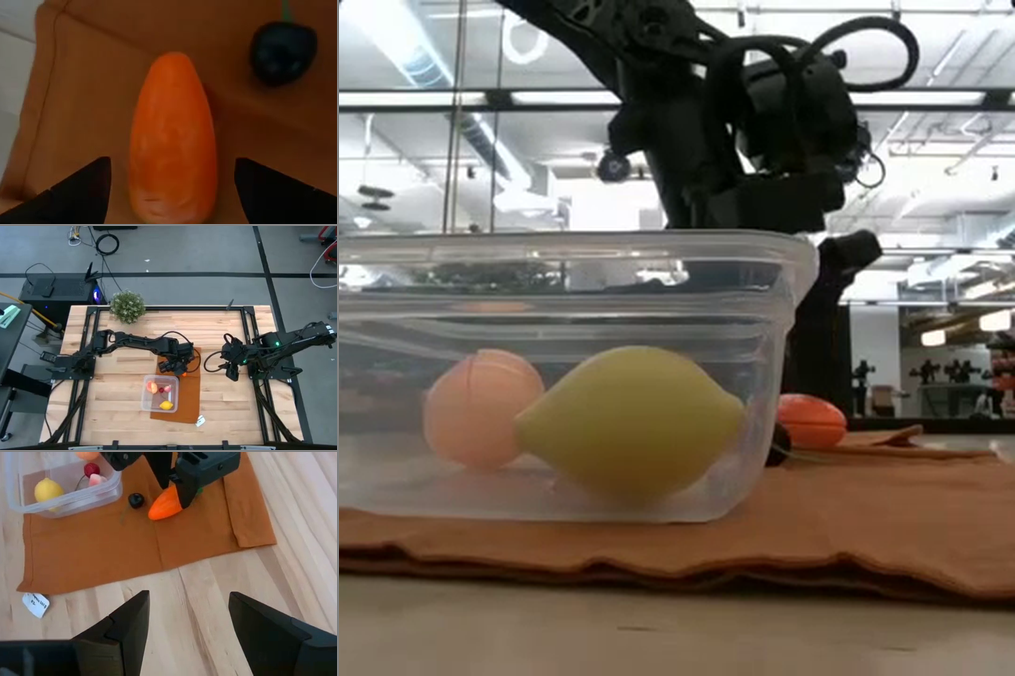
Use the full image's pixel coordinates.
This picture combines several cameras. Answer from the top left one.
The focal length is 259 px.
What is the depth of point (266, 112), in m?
0.110
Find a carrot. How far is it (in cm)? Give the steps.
Location: (174, 171)
Edge pixels: (129, 159), (217, 159)
Size in pixels = 217 - 129 = 88 px
True size: about 3.5 cm
Distance from the camera = focal length * true size / size in pixels = 259 * 3.5 / 88 = 10.3 cm
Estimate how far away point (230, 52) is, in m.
0.112
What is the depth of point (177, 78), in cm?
9.9
